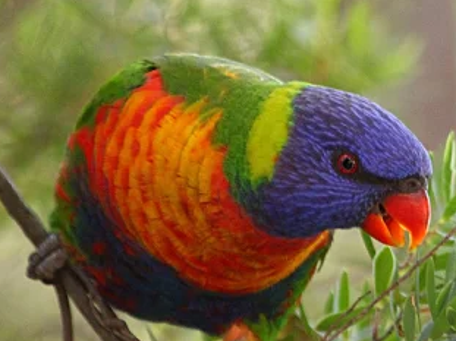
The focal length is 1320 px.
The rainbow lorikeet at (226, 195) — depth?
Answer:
42.6 centimetres
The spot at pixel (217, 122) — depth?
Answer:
42.9 centimetres
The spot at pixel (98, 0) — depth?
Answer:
61.1 centimetres
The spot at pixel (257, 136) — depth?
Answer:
42.0 centimetres
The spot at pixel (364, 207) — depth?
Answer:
41.4 centimetres
